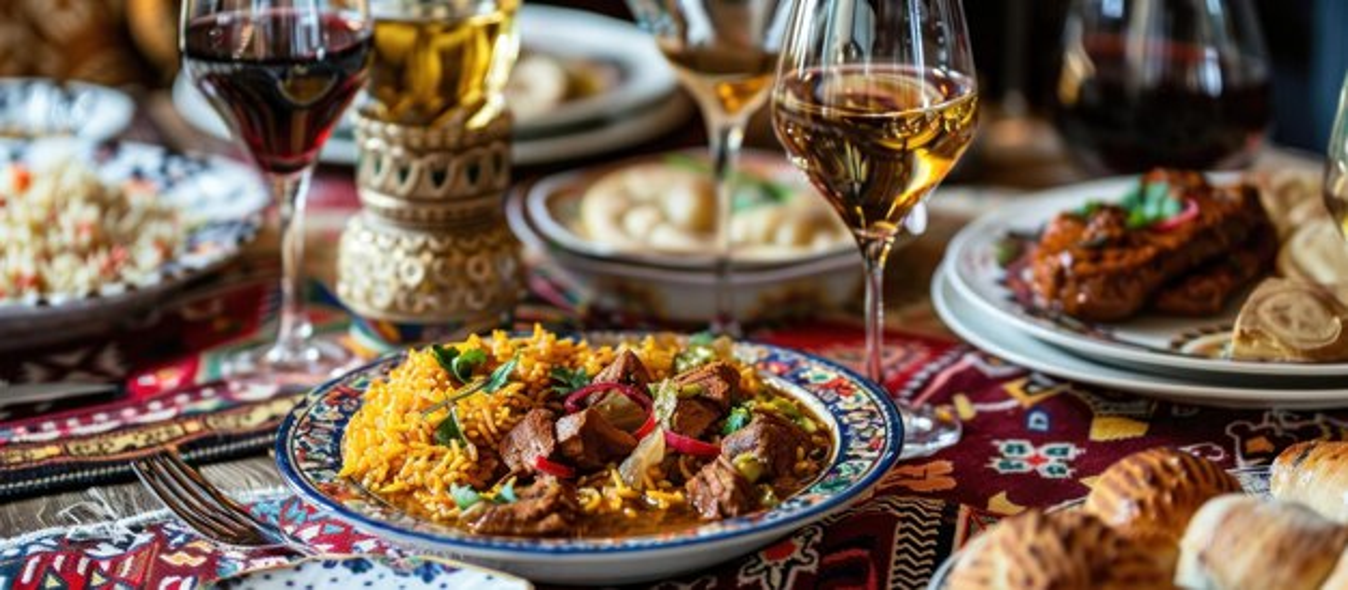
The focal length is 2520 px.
| more distant: the ornate metal vase or the decorative ceramic plate at pixel x=621, y=554 | The ornate metal vase |
| the silver fork distance to camera | 107 centimeters |
| the round bread at pixel x=1157, y=494 distance from viewpoint | 93 centimeters |
| camera-nearest of the small dish at pixel x=696, y=283 and the spot at x=834, y=102 | The spot at x=834, y=102 |
| depth at the spot at x=11, y=302 | 124 centimeters |
